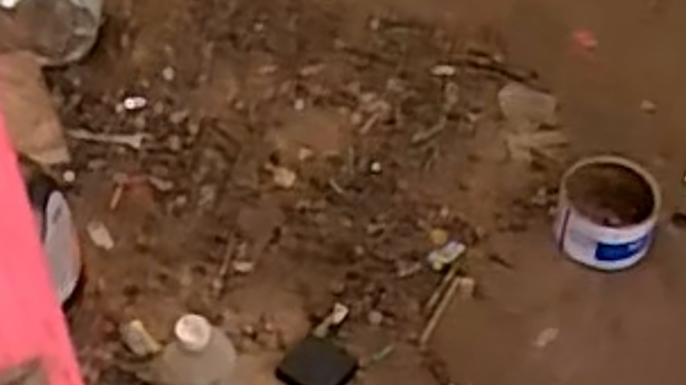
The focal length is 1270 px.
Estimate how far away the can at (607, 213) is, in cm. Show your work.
Edges: (607, 155), (607, 271)
True span ≈ 17.6 cm
Span in pixels = 271 - 155 = 116 px
Depth = focal length * true span / span in pixels = 1270 * 17.6 / 116 = 192.7 cm
